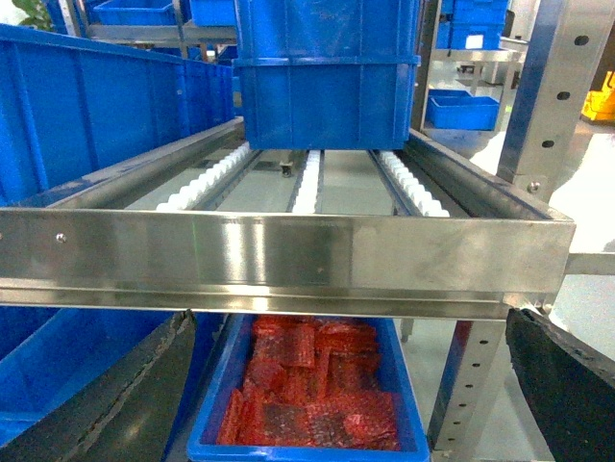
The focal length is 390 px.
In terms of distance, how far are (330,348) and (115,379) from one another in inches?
33.10

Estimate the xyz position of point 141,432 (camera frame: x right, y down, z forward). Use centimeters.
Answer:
(-3.4, 3.8, 7.6)

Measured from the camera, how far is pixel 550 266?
32.5 centimetres

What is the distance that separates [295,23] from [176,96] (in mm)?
279

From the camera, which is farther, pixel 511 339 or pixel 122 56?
pixel 122 56

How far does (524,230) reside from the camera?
1.028ft

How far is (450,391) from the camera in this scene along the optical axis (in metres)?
0.638

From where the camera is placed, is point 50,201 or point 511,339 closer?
point 511,339

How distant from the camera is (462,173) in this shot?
1.714 feet

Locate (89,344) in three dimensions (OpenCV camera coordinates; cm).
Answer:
(-57.4, 26.4, 98.5)

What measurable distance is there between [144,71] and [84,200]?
1.171 feet

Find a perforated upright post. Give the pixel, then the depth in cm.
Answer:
(480, 386), 61.4 cm

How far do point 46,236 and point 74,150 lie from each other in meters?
0.176

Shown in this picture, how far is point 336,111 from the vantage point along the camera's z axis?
0.752 metres

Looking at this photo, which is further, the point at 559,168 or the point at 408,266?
the point at 559,168

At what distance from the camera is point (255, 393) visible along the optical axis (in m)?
0.741

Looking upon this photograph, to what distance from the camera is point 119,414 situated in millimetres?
68

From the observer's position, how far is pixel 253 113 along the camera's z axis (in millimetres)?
767
